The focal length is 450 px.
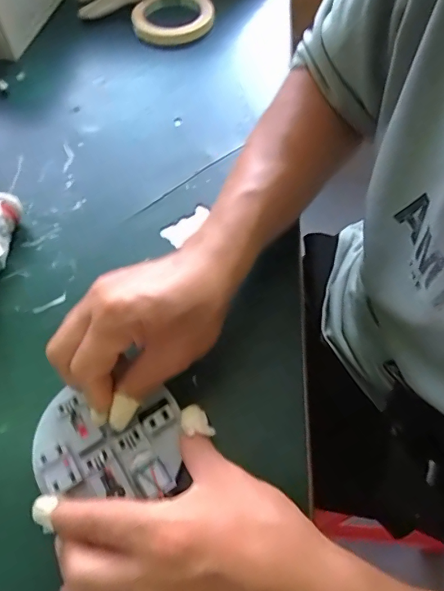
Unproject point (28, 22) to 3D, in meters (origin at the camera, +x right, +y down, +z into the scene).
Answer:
(-0.260, -0.367, 0.583)

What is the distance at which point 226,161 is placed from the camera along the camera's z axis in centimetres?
46.3

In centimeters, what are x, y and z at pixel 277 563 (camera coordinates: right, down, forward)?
(2.8, 13.8, 23.0)

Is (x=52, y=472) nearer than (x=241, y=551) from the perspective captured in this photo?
No

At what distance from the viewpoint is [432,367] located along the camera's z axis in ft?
1.040

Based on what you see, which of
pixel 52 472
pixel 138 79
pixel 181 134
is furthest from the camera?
pixel 138 79

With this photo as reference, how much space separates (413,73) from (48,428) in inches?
12.45

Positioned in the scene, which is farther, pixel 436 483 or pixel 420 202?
pixel 436 483

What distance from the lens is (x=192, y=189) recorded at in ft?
1.458

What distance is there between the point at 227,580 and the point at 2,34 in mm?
651

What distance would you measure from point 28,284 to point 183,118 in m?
0.259

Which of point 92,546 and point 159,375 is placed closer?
point 92,546

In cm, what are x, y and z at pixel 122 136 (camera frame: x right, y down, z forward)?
(-11.1, -17.7, 49.0)

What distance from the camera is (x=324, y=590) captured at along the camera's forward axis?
22.3 cm

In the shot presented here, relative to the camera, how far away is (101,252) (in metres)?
0.404

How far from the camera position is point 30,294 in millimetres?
379

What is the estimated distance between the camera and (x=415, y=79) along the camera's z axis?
0.256 meters

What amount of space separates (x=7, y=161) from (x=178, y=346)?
31.4 centimetres

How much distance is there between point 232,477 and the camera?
0.275 meters

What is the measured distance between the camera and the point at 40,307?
1.225 ft

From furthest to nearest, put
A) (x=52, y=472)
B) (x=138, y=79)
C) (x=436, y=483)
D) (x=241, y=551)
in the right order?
(x=138, y=79), (x=436, y=483), (x=52, y=472), (x=241, y=551)

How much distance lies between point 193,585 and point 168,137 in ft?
1.371

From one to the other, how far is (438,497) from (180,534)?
0.208 metres
